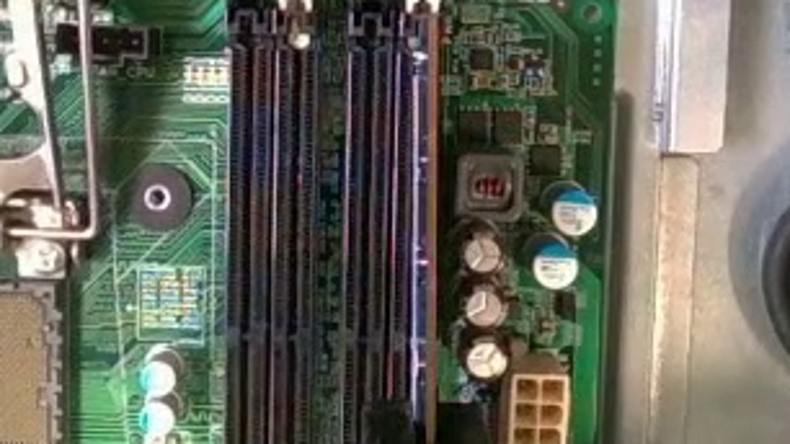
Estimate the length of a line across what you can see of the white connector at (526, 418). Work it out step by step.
True size ≈ 1.2 cm
Endpoints: (499, 417), (569, 422)
Size in the image = sqrt((569 - 499)^2 + (422 - 417)^2) = 70 px
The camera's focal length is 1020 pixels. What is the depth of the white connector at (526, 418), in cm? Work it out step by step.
Distance = focal length * true size / size in the image = 1020 * 1.2 / 70 = 17.5 cm
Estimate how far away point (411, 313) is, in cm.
17.0
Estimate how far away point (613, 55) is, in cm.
18.1
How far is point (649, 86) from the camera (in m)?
0.189
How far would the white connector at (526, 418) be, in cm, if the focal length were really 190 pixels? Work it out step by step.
Distance = focal length * true size / size in the image = 190 * 1.2 / 70 = 3.3 cm
